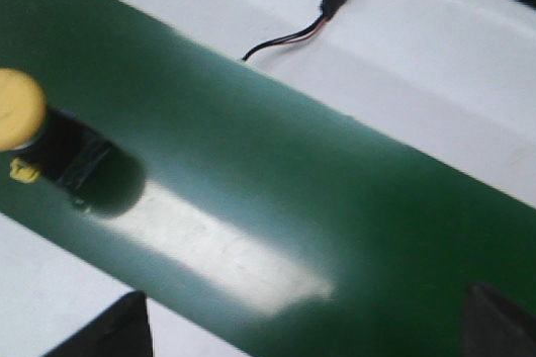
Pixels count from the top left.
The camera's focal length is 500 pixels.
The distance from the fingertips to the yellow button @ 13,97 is 17cm.
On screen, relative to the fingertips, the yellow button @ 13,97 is higher.
